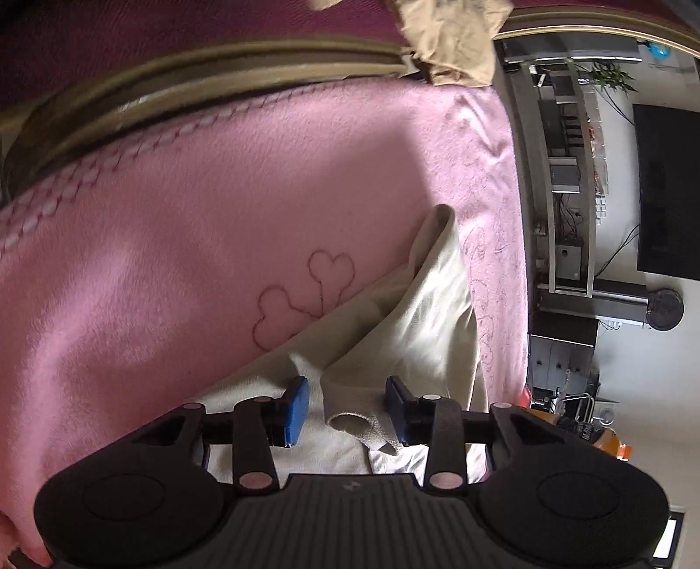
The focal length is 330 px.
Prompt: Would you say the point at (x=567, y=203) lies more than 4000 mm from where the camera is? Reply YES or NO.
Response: NO.

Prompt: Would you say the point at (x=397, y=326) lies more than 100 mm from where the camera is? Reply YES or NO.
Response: YES.

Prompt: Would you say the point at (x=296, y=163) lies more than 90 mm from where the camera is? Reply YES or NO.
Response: YES.

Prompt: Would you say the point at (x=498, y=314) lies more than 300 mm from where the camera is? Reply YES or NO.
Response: YES.

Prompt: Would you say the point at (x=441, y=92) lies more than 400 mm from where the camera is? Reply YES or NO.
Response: NO.

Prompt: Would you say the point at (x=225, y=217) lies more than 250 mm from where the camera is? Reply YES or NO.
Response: NO.

